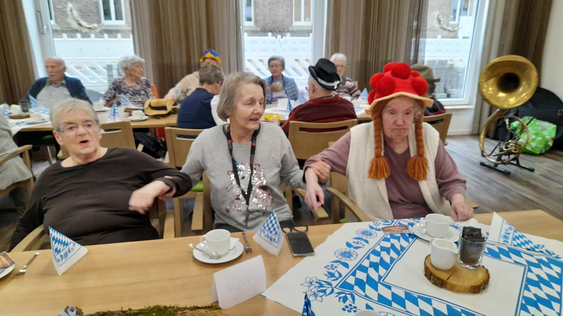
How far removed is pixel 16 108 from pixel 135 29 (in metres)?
1.92

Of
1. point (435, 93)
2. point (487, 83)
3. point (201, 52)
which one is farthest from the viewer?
point (435, 93)

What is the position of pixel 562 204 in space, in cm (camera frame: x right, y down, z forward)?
(273, 46, 350)

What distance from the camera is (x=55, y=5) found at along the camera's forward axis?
15.8ft

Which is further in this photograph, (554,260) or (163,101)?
(163,101)

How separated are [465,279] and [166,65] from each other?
15.6 ft

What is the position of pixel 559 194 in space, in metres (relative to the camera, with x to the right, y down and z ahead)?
(2.90, 0.38, 3.76)

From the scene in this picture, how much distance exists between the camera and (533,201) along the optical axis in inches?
140

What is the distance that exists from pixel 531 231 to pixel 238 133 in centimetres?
134

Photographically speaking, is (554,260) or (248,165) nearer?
(554,260)

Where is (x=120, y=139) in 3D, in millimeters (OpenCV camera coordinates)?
(-1210, -137, 2699)

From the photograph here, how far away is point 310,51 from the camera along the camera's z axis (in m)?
5.71

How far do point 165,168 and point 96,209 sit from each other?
0.34 metres

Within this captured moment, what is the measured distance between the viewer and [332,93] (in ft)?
9.82

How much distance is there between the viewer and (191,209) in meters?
3.41

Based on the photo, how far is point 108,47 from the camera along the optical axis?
508 centimetres

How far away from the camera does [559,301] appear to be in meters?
1.01

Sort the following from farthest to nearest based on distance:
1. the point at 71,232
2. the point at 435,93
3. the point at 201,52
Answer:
the point at 435,93 → the point at 201,52 → the point at 71,232

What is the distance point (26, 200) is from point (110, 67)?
2.73 m

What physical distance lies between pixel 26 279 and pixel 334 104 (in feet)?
7.73

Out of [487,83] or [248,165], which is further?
[487,83]

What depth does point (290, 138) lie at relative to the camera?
278 centimetres

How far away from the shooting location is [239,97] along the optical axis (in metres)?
1.81
